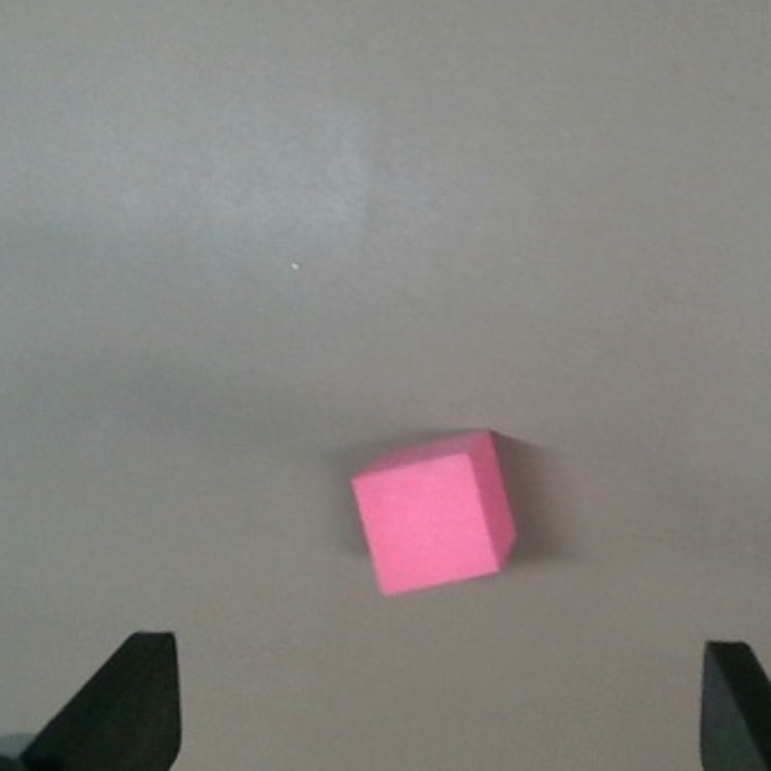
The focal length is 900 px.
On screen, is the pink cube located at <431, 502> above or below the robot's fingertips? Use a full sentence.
In the image, the pink cube located at <431, 502> is above the robot's fingertips.
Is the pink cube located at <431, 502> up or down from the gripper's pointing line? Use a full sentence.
For pointing at the pink cube located at <431, 502>, the required vertical shift in the gripper's frame is down.
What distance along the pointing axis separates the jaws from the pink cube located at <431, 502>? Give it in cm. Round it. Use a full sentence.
Along the gripper's pointing direction, the pink cube located at <431, 502> lies ahead of the fingertips by 26 cm.
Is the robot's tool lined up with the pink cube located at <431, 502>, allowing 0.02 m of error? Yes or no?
no
